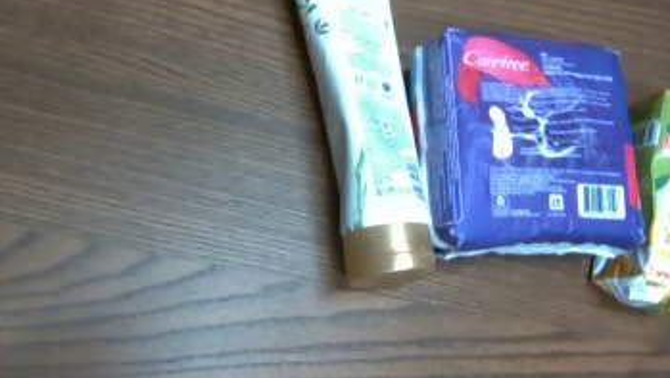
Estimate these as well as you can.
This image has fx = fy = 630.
Q1. I'd like to know which is nearer the camera: pixel (144, 252) or pixel (544, 16).
A1. Pixel (144, 252)

Q2. Find the distance between pixel (267, 229) and the camera.
A2. 351 millimetres

Q3. Less than 200 millimetres between the lens and pixel (354, 150)? True or false?
A3. False

